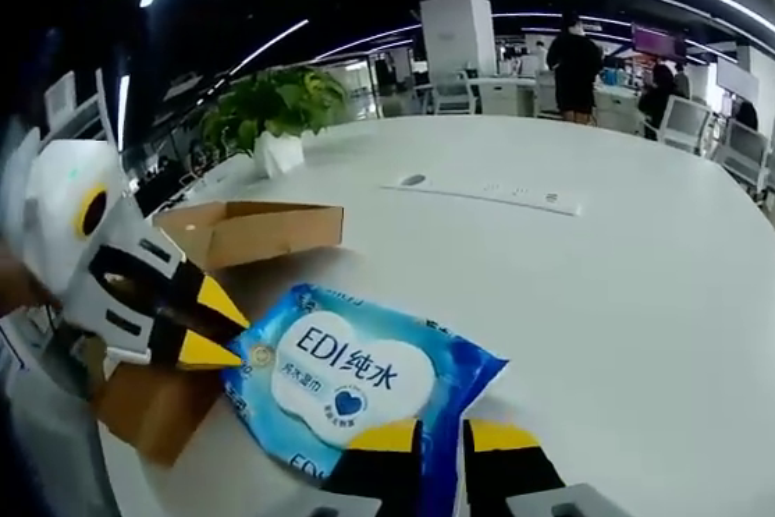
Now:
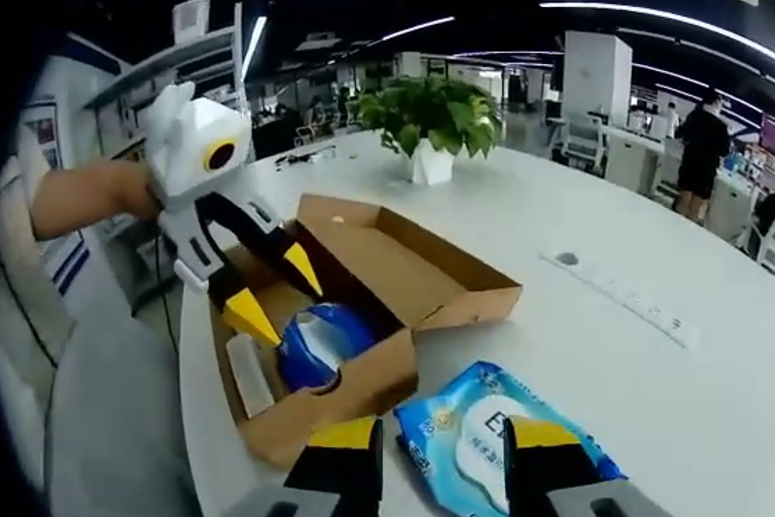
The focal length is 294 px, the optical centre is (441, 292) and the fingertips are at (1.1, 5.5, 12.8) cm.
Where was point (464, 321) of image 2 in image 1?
[272, 253]
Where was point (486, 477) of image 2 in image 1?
[303, 405]
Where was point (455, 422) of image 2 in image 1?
[273, 356]
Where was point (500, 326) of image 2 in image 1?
[337, 257]
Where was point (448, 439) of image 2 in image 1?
[266, 375]
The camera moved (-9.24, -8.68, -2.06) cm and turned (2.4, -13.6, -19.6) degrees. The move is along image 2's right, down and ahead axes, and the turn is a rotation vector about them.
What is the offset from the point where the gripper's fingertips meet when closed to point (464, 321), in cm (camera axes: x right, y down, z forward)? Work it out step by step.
Same point in image 1: (272, 253)
Lens distortion: too large to triangulate
Depth ≈ 26.6 cm
Right of the camera = (x - centre x) × depth / focal length = (464 - 441) × 26.6 / 294 = 2.1 cm
Down from the camera = (y - centre y) × depth / focal length = (321 - 292) × 26.6 / 294 = 2.6 cm
Offset = (right, down, depth) - fingertips = (2.1, 2.6, 26.6) - (1.1, 5.5, 12.8) = (1.0, -2.9, 13.8) cm
Between the fingers? no
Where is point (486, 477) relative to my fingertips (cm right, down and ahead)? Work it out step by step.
Same point in image 1: (303, 405)
Lens distortion: too large to triangulate
Depth ≈ 17.8 cm
Right of the camera ≈ 3.2 cm
Down from the camera ≈ 13.2 cm
Offset = (right, down, depth) - fingertips = (3.2, 13.2, 17.8) - (1.1, 5.5, 12.8) = (2.1, 7.7, 5.0) cm
Between the fingers? no
